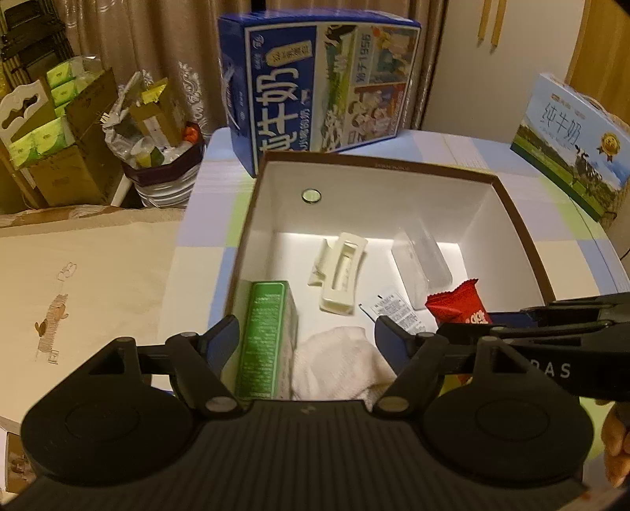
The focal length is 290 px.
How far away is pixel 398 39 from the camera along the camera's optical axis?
1.082 ft

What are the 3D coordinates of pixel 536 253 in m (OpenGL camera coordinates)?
(0.198, -0.004, -0.200)

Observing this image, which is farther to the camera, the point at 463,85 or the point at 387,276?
the point at 463,85

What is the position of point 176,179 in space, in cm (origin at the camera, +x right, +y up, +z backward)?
(-42.4, 22.5, -86.1)

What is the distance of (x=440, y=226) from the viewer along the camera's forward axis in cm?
32.3

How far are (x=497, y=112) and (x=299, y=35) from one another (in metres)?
0.801

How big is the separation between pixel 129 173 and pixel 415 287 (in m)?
0.947

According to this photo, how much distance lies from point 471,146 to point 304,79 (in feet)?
1.275

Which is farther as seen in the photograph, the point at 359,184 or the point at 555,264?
the point at 555,264

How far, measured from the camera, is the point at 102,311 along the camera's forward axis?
0.562m

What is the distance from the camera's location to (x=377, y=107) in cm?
42.0

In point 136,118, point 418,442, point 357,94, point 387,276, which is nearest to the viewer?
point 418,442

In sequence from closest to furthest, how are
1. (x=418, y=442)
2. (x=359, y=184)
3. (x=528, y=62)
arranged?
(x=418, y=442), (x=359, y=184), (x=528, y=62)

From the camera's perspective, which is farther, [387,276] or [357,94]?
[357,94]

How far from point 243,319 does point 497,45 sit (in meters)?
1.039

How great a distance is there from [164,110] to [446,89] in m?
1.123

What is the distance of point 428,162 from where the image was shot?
462mm

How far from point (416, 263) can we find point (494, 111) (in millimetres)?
824

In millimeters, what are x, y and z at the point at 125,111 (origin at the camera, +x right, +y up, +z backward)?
(-573, 434, -717)

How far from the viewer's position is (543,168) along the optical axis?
47.2cm

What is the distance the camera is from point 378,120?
445 mm

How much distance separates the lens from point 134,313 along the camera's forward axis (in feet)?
1.855

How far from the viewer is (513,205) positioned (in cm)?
23.5
